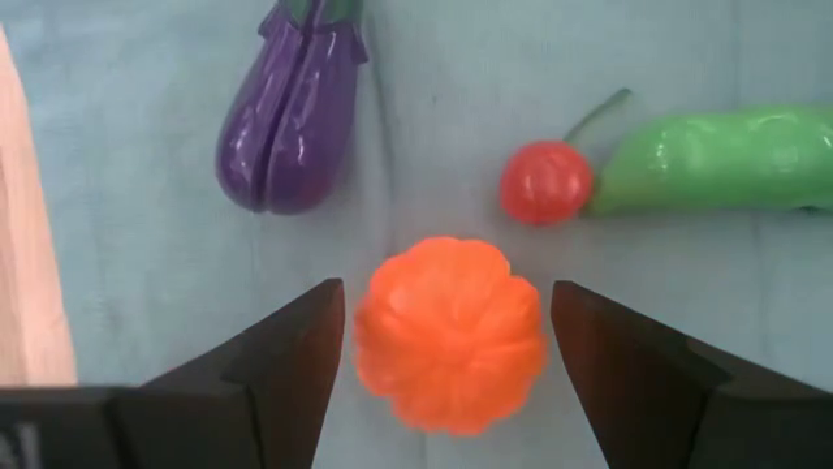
With x set to the purple eggplant's center column, would img[:, :x] contain the orange toy fruit at (448, 331)'s center? -> No
A vertical line starts at the photo's centre and slides sideways. To cross the purple eggplant before reaching a side edge, which way should it slide, right or left? -> Left
If a flashlight at the green pod were aimed straight at the orange toy fruit at (448, 331), which way across the photo would its beam point, left or right? -> Left
One person says the small red fruit at (547, 183) is left of the green pod in the camera view; another says right. Which word did the mistaken person use: left or right? -> Right
If you crop this photo a little at a time from the top edge, which of the purple eggplant or the orange toy fruit at (448, 331) gets cut off first? -> The purple eggplant
Which half of the photo should I crop off to remove the small red fruit at (547, 183), left or right? -> Right
